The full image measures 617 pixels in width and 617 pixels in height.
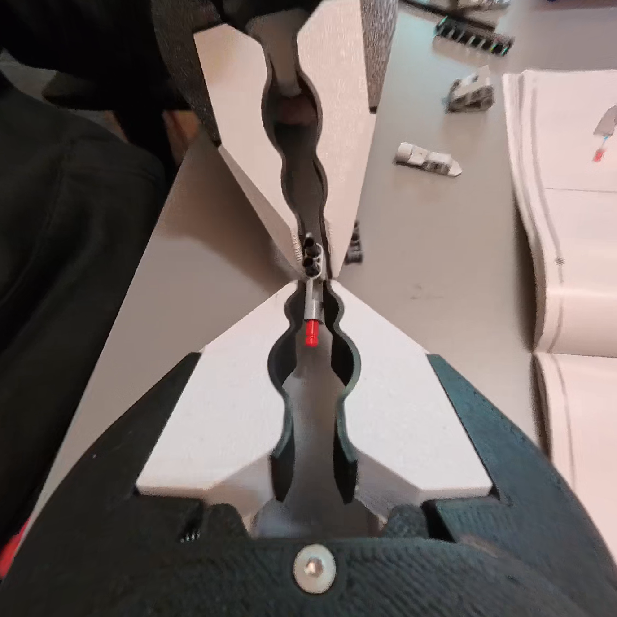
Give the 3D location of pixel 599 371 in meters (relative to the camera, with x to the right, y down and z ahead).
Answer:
(0.119, 0.026, 0.145)

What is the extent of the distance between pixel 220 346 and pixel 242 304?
9.2 cm

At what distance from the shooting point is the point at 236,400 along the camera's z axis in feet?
0.26

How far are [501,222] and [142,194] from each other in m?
0.22

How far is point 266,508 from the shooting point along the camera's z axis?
142 millimetres

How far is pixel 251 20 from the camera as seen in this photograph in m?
0.15

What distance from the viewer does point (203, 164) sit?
0.782 ft

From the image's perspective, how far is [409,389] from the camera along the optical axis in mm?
83

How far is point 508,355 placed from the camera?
0.514 feet

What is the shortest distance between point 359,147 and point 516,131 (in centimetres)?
13.3

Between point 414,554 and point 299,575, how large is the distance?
0.054 ft

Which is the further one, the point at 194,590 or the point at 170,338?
the point at 170,338

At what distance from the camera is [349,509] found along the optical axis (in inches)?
5.46

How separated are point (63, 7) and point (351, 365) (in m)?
0.33

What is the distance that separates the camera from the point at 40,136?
241mm

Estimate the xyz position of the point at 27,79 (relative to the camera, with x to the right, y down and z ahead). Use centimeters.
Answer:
(-27.3, -22.2, 36.3)

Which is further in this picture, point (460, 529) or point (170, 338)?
point (170, 338)

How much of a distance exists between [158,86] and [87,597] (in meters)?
0.34

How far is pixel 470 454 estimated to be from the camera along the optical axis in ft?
0.22

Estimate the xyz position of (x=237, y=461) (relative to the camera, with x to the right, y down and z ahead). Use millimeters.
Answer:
(-13, 29, 67)
